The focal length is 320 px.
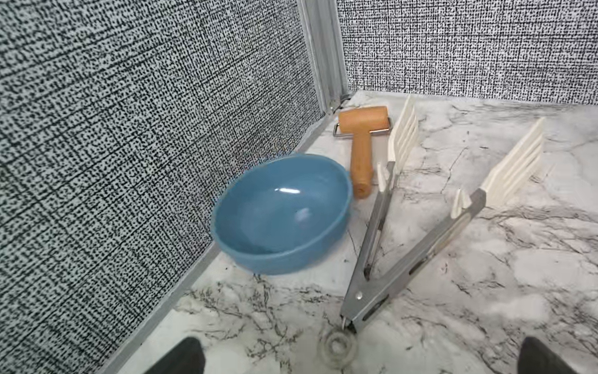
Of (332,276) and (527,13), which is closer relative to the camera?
(332,276)

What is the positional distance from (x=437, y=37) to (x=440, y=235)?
316 millimetres

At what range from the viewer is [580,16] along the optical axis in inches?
12.48

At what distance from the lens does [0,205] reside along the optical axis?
9.96 inches

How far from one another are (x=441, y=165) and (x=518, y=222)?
0.297 ft

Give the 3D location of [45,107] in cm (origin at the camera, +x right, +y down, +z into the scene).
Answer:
(-17.8, -5.4, 26.1)

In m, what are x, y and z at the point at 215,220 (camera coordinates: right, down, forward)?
(-0.063, 0.025, 0.269)

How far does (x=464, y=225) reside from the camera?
0.23 m

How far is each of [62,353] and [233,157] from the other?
0.727 ft

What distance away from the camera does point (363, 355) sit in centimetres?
19.9

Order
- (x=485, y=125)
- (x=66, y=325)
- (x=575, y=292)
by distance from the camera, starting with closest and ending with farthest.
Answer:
1. (x=575, y=292)
2. (x=66, y=325)
3. (x=485, y=125)

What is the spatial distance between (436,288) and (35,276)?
29.3 cm

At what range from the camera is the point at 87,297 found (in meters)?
0.30

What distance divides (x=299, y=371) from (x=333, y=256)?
0.266 feet

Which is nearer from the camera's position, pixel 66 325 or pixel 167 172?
pixel 66 325

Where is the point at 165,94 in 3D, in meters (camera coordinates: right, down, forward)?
(-0.125, -0.084, 0.330)

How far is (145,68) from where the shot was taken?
1.020 feet

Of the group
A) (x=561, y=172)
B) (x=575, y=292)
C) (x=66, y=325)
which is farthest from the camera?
(x=66, y=325)

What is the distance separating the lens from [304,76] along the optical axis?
49.6 cm

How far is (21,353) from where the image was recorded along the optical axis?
0.27 metres

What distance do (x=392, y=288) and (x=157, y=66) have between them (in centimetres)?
27.8

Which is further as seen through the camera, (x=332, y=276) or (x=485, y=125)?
(x=485, y=125)

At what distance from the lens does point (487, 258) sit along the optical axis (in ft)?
0.72
